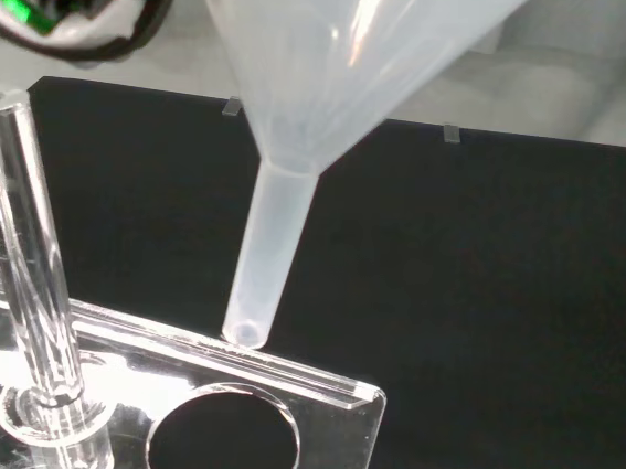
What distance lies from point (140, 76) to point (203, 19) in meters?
0.139

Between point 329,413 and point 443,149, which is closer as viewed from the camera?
point 329,413

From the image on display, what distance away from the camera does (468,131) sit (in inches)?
30.55

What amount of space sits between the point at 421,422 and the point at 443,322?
0.099 meters

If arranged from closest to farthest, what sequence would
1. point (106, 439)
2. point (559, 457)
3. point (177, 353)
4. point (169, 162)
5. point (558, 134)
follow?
point (106, 439) < point (177, 353) < point (559, 457) < point (169, 162) < point (558, 134)

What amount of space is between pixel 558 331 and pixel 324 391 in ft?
1.154

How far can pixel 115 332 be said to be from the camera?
0.781 feet

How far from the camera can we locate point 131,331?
23.9 cm

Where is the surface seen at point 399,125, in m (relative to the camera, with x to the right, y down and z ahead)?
(0.099, -0.127, 0.779)

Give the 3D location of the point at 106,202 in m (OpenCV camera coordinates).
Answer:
(-0.191, -0.030, 0.626)

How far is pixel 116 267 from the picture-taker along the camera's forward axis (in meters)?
0.554

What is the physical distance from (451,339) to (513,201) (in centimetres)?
21.4

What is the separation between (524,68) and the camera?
3.243 ft

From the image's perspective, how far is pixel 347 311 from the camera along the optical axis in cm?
52.7

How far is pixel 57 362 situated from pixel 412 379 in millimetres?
314

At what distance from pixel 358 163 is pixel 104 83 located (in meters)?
0.342

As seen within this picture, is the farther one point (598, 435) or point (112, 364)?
point (598, 435)

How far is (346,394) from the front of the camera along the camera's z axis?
223 millimetres

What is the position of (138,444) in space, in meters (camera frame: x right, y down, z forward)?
(-0.052, 0.063, 0.203)

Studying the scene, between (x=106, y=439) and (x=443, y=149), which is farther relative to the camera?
(x=443, y=149)

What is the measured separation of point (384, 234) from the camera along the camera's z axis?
60.9 centimetres

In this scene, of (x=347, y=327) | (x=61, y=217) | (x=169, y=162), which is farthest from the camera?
(x=169, y=162)

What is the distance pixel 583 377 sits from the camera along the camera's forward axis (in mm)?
486
